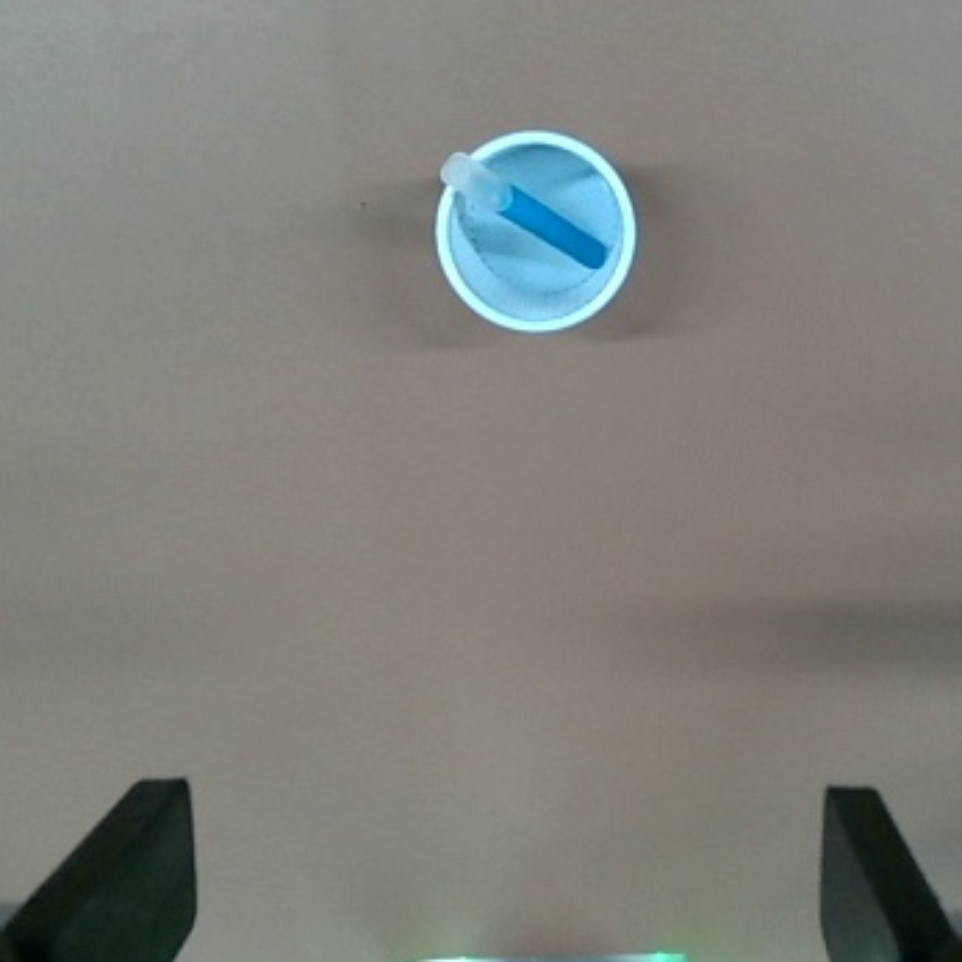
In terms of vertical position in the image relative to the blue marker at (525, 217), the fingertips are further down.
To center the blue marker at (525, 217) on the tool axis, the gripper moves 16 millimetres left and 116 millimetres up.
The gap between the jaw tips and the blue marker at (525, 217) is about 381 millimetres.
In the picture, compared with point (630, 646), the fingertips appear lower.
